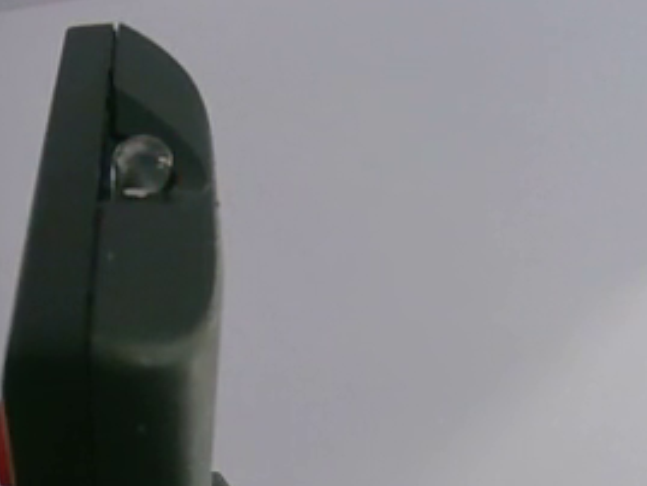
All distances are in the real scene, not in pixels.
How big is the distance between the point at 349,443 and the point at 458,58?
40.2cm

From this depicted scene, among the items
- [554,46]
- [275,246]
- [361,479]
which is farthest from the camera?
[554,46]

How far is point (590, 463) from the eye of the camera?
0.897 meters

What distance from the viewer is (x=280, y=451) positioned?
2.836ft

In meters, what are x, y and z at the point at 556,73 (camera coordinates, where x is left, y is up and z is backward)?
(-0.226, 0.163, -1.012)

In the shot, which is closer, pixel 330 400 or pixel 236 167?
pixel 330 400

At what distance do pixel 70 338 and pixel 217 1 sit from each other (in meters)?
0.976

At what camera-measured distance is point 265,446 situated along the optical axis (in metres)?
0.864

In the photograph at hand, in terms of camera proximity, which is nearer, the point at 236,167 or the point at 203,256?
the point at 203,256

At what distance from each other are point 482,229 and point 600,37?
23.7 centimetres

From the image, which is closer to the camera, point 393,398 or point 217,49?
point 393,398

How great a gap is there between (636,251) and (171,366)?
95.3 centimetres

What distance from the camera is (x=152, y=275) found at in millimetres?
67

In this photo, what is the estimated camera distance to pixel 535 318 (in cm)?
93.2

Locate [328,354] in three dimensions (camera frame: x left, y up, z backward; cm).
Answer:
(-0.4, -10.6, -89.8)

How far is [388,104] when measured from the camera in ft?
3.225

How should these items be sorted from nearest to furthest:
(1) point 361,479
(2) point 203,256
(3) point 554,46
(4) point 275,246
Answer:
(2) point 203,256 < (1) point 361,479 < (4) point 275,246 < (3) point 554,46

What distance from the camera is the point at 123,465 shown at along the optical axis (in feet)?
0.207

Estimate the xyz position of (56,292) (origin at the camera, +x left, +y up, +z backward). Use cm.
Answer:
(1.8, -0.3, -6.4)

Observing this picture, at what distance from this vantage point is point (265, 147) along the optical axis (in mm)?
955

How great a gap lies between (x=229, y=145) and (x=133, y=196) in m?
0.886

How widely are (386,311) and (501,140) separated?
20.9 centimetres

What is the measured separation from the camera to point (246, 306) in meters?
0.903
